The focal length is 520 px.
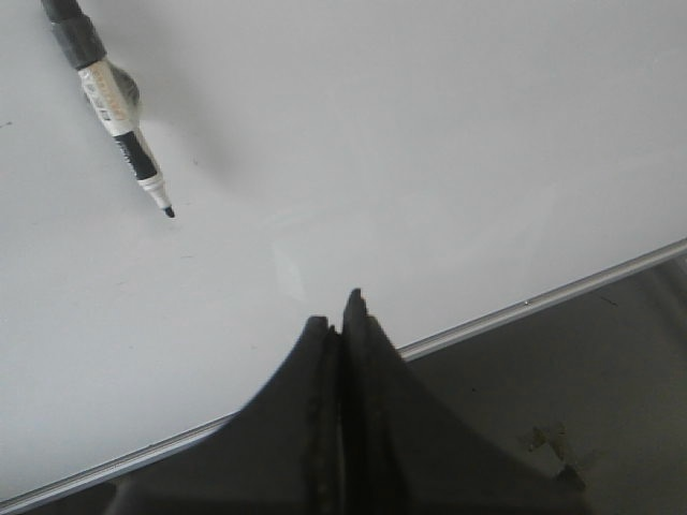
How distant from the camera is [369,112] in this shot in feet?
1.177

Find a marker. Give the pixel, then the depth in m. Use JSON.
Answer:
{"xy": [113, 107], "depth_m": 0.288}

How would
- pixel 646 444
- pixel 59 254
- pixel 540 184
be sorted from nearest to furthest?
pixel 59 254
pixel 540 184
pixel 646 444

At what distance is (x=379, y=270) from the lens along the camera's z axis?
42.2 centimetres

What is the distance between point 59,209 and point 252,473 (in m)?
0.320

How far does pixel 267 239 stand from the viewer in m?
0.380

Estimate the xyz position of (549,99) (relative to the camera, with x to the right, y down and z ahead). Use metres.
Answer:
(0.151, -0.099, 0.391)

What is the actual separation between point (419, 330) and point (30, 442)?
1.036ft

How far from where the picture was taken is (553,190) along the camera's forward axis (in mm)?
432

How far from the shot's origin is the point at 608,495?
1.028 m

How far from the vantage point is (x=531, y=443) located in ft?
3.551

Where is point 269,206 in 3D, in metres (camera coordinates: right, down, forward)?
(-0.052, -0.019, 0.369)

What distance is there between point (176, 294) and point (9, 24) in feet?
0.629

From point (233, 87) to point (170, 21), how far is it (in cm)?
4.9

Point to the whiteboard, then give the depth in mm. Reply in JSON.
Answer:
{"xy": [429, 161], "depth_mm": 389}

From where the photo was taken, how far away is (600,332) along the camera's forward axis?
3.915 feet

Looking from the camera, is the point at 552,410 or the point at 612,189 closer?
the point at 612,189

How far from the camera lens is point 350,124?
0.359 meters

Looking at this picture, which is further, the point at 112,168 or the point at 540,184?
the point at 540,184
